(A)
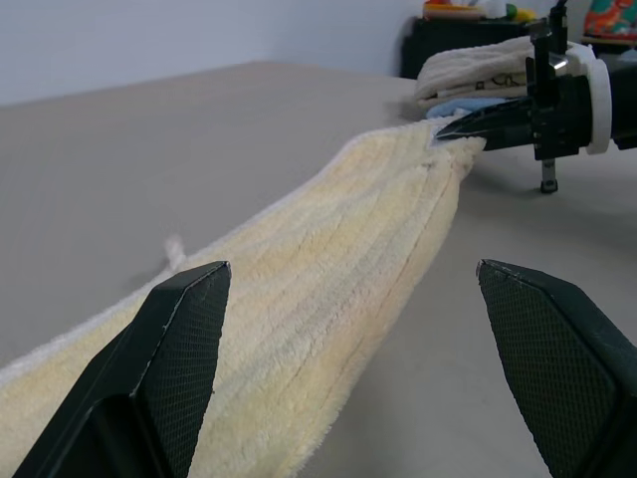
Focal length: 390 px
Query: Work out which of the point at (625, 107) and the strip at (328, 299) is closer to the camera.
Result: the strip at (328, 299)
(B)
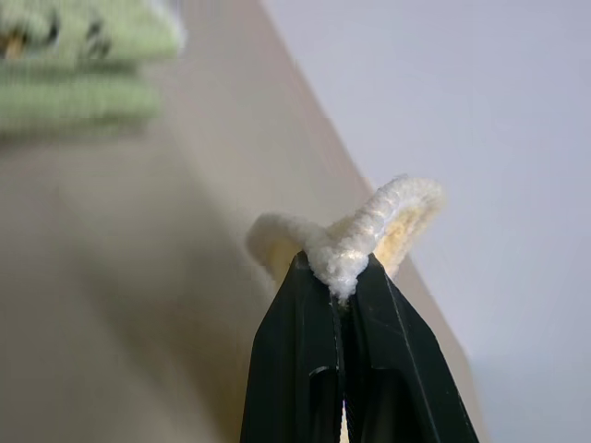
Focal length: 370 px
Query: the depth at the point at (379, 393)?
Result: 61 mm
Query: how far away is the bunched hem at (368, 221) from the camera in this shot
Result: 85 mm
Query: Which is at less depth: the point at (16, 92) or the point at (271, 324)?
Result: the point at (271, 324)
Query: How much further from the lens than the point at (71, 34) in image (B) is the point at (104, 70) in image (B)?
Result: 28 mm
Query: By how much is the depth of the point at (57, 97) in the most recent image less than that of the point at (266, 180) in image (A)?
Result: 189 mm
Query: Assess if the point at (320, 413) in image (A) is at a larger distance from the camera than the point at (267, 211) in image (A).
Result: no
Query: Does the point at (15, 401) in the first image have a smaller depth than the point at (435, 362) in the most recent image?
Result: no
